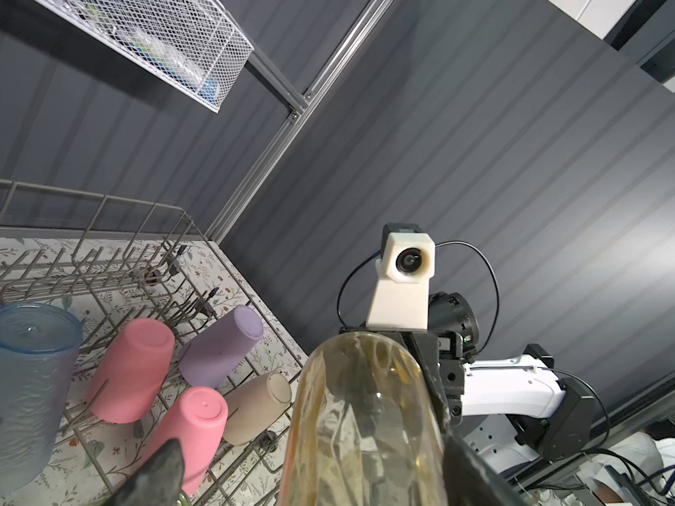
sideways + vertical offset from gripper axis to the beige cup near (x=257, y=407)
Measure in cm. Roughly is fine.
Aligning the claw with the beige cup near (x=257, y=407) in the tool frame takes 8 centimeters to the left and 27 centimeters down.
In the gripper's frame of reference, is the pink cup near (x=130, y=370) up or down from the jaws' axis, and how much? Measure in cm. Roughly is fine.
The TCP, moving up or down in gripper coordinates to center on the pink cup near (x=130, y=370), needs to go 16 centimeters down.
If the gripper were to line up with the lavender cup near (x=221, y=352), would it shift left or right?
Pretty sure it's left.
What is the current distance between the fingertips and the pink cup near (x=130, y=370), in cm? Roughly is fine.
approx 34 centimeters
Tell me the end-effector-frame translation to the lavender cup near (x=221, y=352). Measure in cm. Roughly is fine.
Shift 13 centimeters to the left, 22 centimeters down and 32 centimeters forward.
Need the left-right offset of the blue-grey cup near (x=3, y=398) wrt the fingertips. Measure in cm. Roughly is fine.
24 centimeters to the left or so.
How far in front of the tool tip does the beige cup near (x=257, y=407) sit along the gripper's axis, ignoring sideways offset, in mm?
Approximately 265 millimeters.
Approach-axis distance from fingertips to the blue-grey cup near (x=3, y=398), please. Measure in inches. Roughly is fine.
5 inches ahead.
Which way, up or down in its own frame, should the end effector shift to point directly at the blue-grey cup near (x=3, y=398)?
You'd move down.
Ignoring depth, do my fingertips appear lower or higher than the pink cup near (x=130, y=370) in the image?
In the image, the fingertips appear lower than the pink cup near (x=130, y=370).
